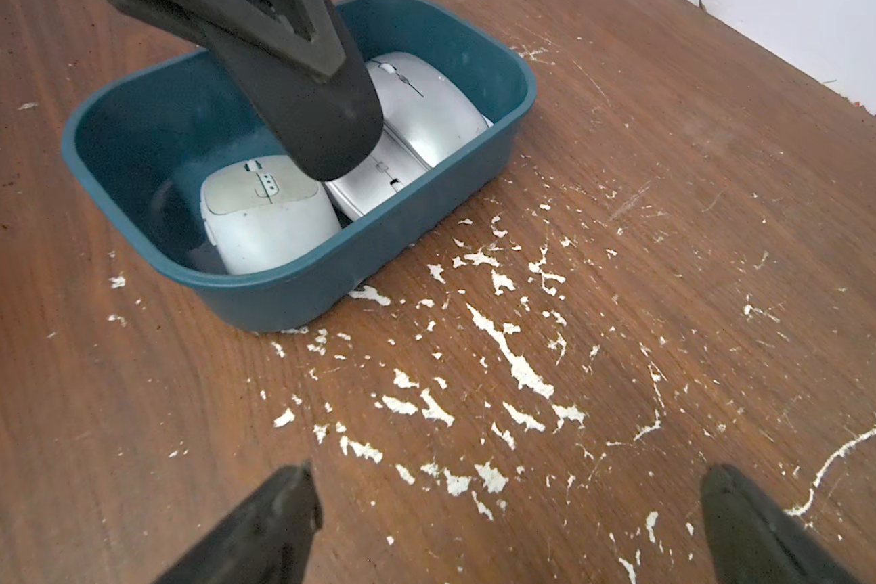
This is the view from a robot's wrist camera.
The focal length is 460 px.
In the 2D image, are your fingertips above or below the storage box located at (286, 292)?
below
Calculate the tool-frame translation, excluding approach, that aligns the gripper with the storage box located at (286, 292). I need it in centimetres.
left: 9.8 cm and down: 2.4 cm
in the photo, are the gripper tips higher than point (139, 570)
yes
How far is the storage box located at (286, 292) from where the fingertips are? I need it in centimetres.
15.1 cm
